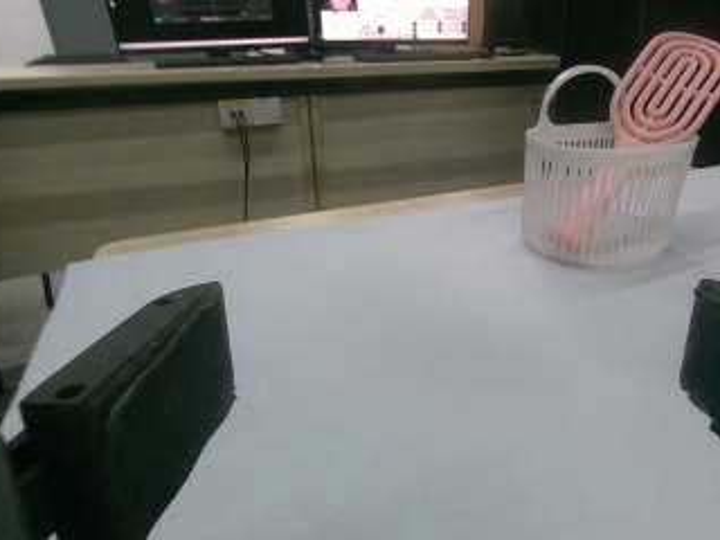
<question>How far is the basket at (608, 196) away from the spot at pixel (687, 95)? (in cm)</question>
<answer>About 13 centimeters.</answer>
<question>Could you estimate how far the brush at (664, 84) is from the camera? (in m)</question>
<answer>About 0.38 meters.</answer>
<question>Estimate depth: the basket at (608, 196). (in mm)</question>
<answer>About 332 millimeters.</answer>
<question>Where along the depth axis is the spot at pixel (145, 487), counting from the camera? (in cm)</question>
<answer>About 7 centimeters.</answer>
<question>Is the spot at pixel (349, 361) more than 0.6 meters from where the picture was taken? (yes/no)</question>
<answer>No.</answer>
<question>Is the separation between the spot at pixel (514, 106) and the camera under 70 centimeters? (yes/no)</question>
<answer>No.</answer>
